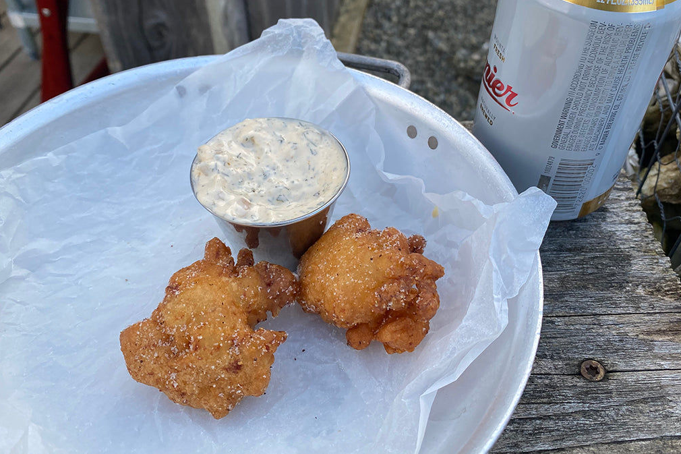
Operator: Does the metal sauce cup at x=287, y=229 stretch wider than 100 mm? Answer in JSON.
Robot: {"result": false}
Operator: Tell me the width of the fried fritter at x=211, y=331 in the real world. In millimeters, please. Answer in JSON.
Robot: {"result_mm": 57}
Operator: Straight-line distance, the rainier beer can at x=582, y=42 to the creamy dipping sauce at x=269, y=171 (millimeters)? Answer in JSON.
Robot: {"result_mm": 127}
Operator: I want to know how far the rainier beer can at x=582, y=42 is from the camera. In millimeters, please. Answer in JSON.
Robot: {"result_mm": 303}
